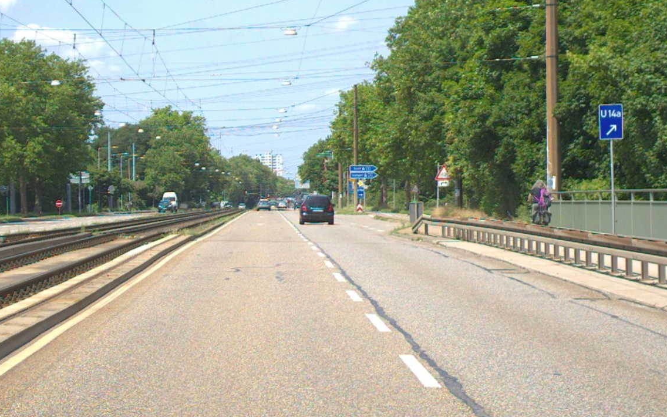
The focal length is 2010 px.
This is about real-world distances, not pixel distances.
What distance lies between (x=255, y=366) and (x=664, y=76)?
38993 millimetres

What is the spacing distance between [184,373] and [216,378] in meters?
0.38

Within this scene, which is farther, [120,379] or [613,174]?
[613,174]

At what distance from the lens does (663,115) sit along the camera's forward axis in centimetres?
5453

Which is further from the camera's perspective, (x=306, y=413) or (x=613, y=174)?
(x=613, y=174)

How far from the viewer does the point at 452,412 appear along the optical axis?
13184mm

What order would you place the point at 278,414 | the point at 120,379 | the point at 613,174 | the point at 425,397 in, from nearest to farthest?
the point at 278,414, the point at 425,397, the point at 120,379, the point at 613,174

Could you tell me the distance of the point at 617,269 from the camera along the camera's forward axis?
3399cm

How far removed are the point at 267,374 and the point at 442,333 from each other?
16.8ft

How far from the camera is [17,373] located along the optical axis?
15546mm

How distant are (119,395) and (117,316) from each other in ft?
27.3

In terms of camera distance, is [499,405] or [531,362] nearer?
[499,405]

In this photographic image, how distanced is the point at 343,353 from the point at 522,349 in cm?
189

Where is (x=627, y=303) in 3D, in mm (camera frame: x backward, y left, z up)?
(-26265, -3815, -1223)

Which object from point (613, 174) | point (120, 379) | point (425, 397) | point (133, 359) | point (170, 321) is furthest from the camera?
point (613, 174)

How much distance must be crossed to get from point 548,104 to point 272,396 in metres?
63.7

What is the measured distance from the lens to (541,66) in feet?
257

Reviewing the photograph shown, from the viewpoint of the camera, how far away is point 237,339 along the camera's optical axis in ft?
63.4

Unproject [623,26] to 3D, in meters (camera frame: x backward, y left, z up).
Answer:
(-63.70, -9.16, 5.71)

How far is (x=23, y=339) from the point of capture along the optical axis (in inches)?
682

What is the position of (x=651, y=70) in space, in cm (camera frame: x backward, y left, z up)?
(-5445, -856, 370)

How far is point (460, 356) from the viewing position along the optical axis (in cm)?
1761

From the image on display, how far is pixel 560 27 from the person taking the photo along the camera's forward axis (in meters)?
73.4
